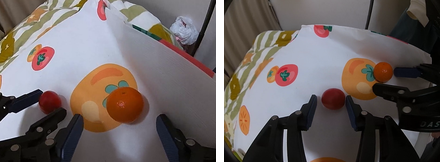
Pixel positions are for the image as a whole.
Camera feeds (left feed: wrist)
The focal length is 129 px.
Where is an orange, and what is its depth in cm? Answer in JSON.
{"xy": [125, 104], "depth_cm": 11.7}
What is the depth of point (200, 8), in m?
0.416
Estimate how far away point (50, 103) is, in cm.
14.5
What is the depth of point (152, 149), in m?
0.117
